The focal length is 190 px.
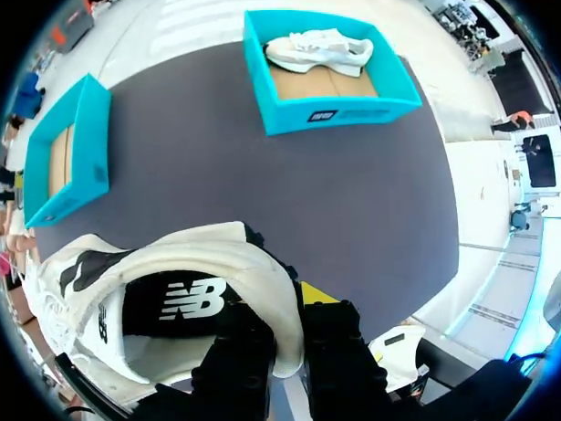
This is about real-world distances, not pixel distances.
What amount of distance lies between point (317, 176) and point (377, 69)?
39.2 cm

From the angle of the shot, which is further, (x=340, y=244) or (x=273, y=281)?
(x=340, y=244)

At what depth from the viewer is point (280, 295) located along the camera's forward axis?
0.266ft

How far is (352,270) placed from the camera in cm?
43.5

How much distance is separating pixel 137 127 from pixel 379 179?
629mm

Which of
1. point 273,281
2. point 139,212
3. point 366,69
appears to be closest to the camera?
point 273,281

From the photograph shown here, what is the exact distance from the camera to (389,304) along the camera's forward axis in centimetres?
46.2

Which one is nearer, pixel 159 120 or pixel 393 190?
pixel 159 120

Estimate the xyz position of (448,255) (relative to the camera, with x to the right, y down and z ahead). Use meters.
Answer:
(0.648, 0.173, 0.519)

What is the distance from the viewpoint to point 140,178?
1.138ft

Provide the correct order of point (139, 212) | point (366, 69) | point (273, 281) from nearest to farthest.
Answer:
1. point (273, 281)
2. point (139, 212)
3. point (366, 69)

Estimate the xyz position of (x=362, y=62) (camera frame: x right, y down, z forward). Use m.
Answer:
(0.210, -0.392, 0.361)

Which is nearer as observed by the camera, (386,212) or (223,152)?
(223,152)

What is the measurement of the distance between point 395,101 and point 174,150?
483 mm

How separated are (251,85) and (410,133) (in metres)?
0.494

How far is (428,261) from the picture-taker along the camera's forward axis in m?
0.492

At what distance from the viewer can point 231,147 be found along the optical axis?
383 mm

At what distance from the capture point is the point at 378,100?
11.58 inches

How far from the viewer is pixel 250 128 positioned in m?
0.390

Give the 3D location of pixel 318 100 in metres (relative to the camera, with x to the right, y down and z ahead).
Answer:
(0.060, -0.178, 0.272)

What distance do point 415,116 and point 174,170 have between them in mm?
736

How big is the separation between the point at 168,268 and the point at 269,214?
324mm

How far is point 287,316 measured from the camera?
7.7cm
